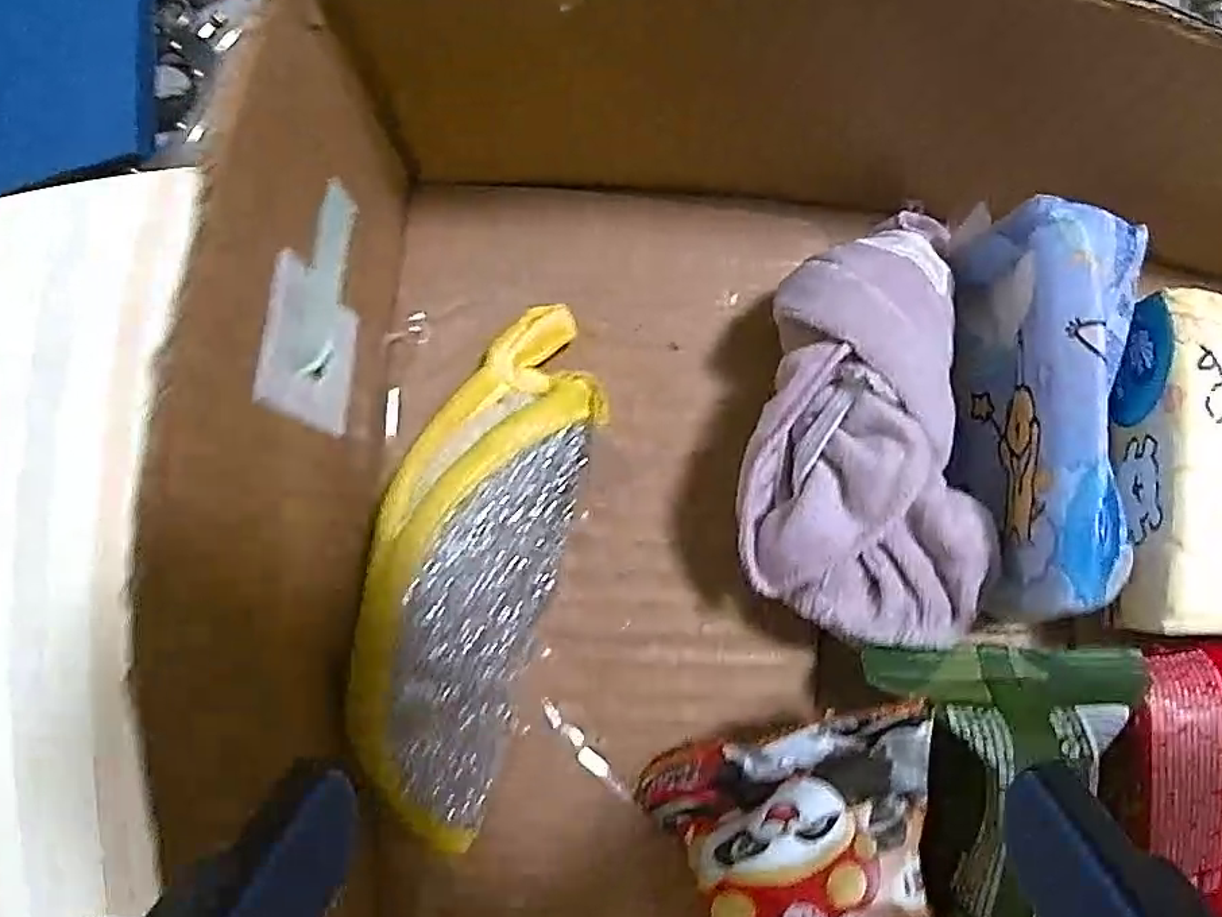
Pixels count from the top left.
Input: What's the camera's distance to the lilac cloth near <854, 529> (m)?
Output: Approximately 0.189 m
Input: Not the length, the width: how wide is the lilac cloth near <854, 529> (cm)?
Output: Approximately 4.9 cm
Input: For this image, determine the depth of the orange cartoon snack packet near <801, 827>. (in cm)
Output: Approximately 17.6 cm
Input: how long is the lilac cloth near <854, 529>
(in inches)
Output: Approximately 3.6 in
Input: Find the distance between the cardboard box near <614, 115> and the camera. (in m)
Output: Approximately 0.193 m
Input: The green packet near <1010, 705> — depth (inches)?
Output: Approximately 7.1 in
